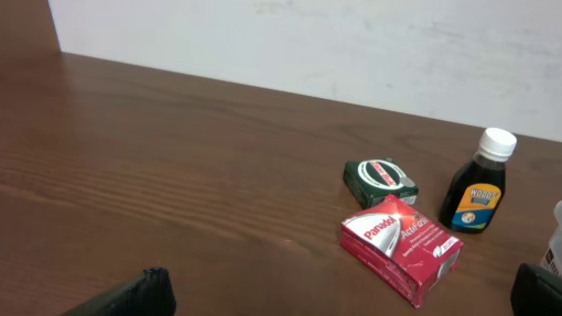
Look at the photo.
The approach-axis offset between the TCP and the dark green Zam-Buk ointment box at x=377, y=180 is 267 mm.
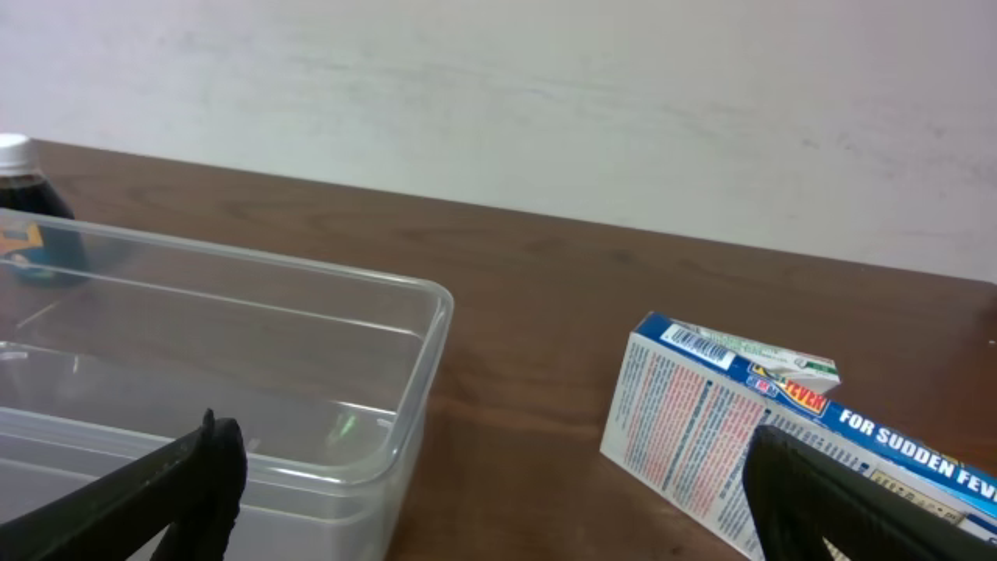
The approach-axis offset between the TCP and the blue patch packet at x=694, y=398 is 131 mm.
